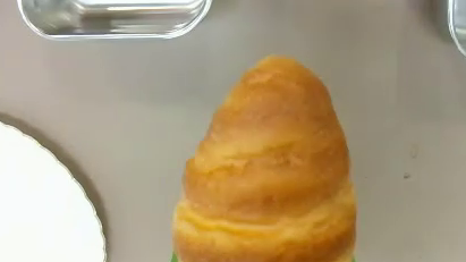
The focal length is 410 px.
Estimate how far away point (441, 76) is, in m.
0.280
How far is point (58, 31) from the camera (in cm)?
23.8
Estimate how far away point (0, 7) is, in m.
0.280
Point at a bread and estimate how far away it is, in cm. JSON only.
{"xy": [265, 210], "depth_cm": 10.0}
